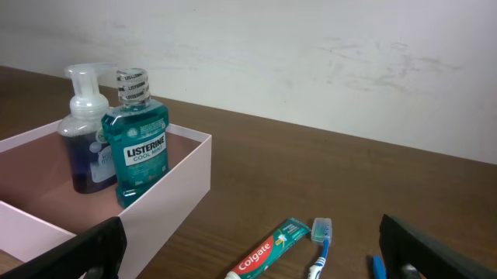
**If the image were flipped horizontally, which would be further left, the teal mouthwash bottle at (135,123) or the toothpaste tube? Format: JSON**
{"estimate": "the toothpaste tube"}

**Would sliding the teal mouthwash bottle at (135,123) leftward in the image start closing the horizontal gap to the toothpaste tube? Format: JSON**
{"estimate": "no"}

